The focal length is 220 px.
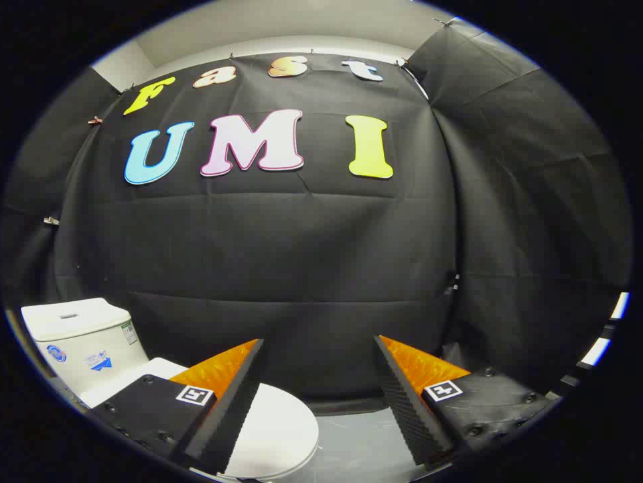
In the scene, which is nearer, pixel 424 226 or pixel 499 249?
pixel 499 249

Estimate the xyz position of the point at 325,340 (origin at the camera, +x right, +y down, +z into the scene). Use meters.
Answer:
(0.015, 0.374, 0.660)

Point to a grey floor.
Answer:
[353,443]

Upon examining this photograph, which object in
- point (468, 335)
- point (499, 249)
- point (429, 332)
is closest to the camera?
point (499, 249)

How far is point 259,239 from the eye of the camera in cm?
67.3

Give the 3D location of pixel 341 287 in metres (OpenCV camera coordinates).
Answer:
(0.066, 0.167, 0.685)

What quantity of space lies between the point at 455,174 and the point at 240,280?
0.918 meters

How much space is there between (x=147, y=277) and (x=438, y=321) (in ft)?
3.652

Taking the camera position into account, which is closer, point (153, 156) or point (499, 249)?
point (499, 249)

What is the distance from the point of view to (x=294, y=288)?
668 mm

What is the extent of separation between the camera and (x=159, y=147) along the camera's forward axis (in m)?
0.647

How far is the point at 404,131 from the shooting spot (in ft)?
2.512

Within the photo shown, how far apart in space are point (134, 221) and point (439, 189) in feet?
3.872

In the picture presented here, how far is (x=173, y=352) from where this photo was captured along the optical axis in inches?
22.54

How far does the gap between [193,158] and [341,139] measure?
562 millimetres

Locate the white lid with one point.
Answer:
[280, 429]

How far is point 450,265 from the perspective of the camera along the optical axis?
2.383ft

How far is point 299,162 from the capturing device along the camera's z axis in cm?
71.1

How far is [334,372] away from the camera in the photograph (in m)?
0.653
